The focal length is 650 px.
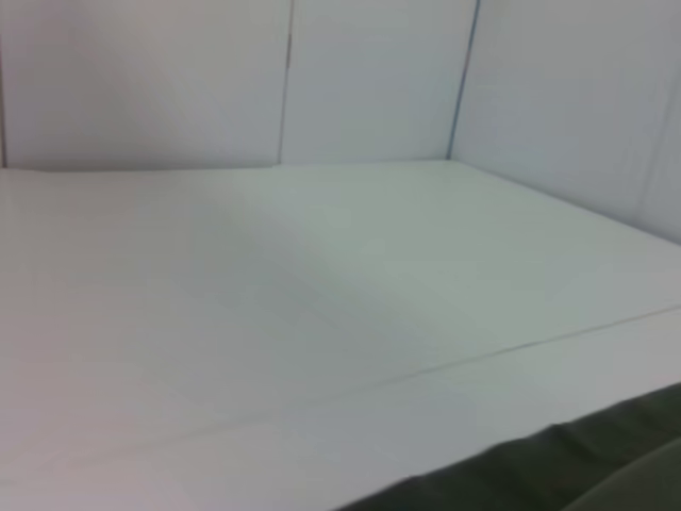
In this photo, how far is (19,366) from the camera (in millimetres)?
433

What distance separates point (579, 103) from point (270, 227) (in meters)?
0.559

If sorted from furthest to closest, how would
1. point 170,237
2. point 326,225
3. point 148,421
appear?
1. point 326,225
2. point 170,237
3. point 148,421

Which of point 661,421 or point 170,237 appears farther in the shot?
point 170,237

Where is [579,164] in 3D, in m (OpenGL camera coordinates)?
(0.385, 0.149, -1.023)

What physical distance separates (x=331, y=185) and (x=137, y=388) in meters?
0.577

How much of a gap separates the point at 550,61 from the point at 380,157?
0.309 metres

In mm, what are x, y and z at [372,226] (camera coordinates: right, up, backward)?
(50, 42, -809)

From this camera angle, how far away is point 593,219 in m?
0.977

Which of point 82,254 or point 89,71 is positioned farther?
point 89,71

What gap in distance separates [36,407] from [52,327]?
0.327 feet

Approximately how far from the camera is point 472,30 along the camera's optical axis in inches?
44.47

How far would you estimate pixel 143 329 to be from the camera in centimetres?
49.7

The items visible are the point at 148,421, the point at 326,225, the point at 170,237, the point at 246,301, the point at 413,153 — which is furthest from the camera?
the point at 413,153

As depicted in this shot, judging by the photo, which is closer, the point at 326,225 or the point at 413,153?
the point at 326,225

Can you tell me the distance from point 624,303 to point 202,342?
17.48 inches

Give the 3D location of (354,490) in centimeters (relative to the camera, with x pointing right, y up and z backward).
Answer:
(1.2, -12.9, -36.5)

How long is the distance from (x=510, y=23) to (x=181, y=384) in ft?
2.959

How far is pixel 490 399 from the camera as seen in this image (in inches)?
18.56

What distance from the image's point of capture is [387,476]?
37.9cm

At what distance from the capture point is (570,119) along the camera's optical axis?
1.024 metres

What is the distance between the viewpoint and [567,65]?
101.6 cm

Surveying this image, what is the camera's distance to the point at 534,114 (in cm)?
107.4
